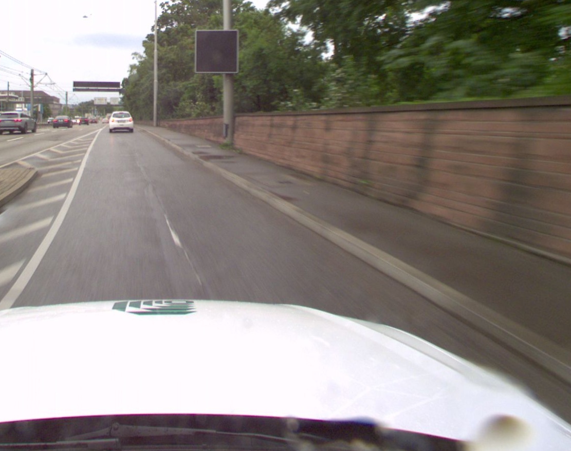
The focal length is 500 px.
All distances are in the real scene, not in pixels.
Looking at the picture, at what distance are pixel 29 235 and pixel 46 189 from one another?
3.54 m

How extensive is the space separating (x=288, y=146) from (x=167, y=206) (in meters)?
5.07

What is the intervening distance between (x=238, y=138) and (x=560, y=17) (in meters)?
11.2

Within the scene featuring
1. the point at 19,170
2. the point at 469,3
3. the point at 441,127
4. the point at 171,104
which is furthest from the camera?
the point at 171,104

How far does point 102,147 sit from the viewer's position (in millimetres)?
18532

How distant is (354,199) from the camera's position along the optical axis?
828 cm

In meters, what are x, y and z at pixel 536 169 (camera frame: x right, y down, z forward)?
(2.29, -0.60, 5.60)

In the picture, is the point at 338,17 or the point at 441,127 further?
the point at 338,17

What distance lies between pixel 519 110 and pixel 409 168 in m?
1.98

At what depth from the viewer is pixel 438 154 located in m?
6.96

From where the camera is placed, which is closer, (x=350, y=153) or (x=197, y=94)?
(x=350, y=153)

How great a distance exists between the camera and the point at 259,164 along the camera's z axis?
12795 mm

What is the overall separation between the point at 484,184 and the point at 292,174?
16.3ft

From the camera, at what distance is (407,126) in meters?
7.58

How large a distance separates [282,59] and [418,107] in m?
17.0

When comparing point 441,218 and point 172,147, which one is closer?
point 441,218

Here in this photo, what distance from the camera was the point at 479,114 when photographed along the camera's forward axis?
6.26 m

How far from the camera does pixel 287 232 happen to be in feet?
21.5

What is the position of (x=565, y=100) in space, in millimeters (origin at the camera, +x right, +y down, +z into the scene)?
(2402, -1156, 5172)

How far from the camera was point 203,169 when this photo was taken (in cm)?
1225

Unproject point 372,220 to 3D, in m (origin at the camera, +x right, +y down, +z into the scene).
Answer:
(0.98, -0.11, 6.79)

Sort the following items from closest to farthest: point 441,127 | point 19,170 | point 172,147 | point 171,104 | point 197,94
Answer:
point 441,127 < point 19,170 < point 172,147 < point 197,94 < point 171,104

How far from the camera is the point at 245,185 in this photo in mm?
9661
